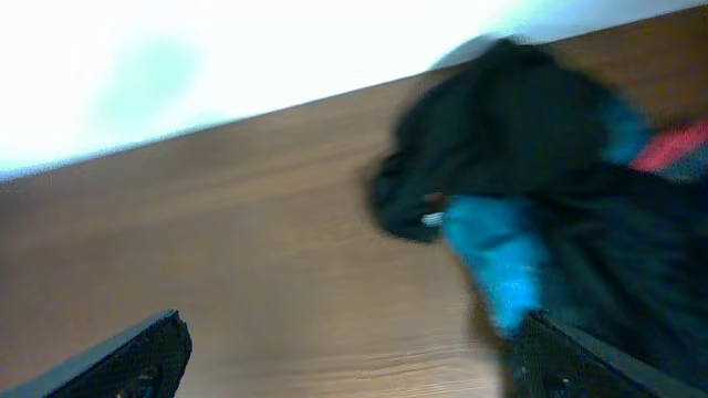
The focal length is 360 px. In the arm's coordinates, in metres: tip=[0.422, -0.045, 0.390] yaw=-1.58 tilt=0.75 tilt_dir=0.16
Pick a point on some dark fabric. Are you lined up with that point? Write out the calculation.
Dark fabric: at (502, 127)
Going straight down, the gripper lands at: (400, 315)
Error right in the image: about 0.127 m
Error up in the image: about 0.205 m
Image right, in the arm's axes = (cos(yaw), sin(yaw)) = (cos(-1.58), sin(-1.58)) = (-0.009, -1.000)
Image up, in the arm's axes = (-sin(yaw), cos(yaw)) = (1.000, -0.009)
Move = error right * image right + error up * image up = 0.127 * (-0.009, -1.000) + 0.205 * (1.000, -0.009) = (0.204, -0.129) m
Goal = tip + move = (0.422, -0.045) + (0.204, -0.129) = (0.626, -0.174) m
Distance to move = sqrt(0.204^2 + (-0.129)^2) = 0.241 m
Lined up (within 0.02 m)? 0.241 >= 0.02, so no
